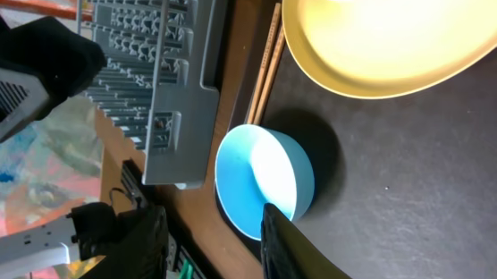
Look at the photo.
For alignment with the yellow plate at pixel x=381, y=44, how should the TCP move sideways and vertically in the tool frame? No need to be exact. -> 140 millimeters right, 32 millimeters up
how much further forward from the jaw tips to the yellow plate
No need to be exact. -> 170 millimeters
